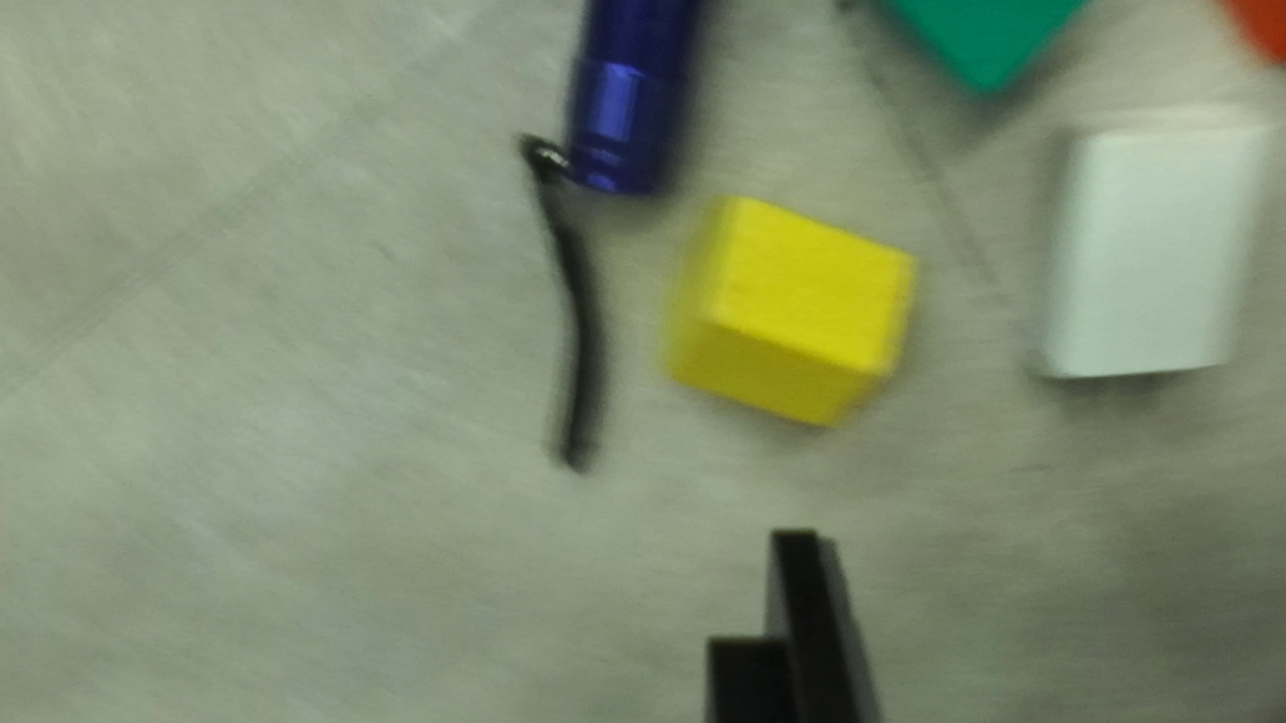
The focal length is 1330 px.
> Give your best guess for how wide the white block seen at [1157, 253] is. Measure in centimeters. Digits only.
4.2
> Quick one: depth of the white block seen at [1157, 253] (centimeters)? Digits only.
28.3
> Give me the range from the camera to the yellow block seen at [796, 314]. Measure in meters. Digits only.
0.268
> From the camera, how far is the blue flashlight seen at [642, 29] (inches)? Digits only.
9.9
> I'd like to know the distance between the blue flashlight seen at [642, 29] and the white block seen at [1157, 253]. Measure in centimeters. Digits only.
11.9
